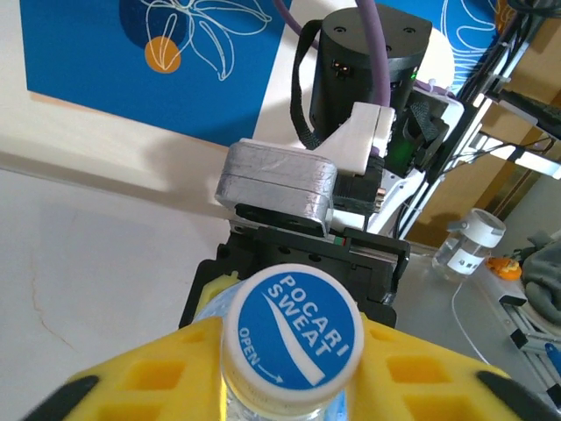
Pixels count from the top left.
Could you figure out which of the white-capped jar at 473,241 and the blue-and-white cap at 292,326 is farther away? the white-capped jar
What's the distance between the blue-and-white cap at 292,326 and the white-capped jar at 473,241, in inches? roughly 29 in
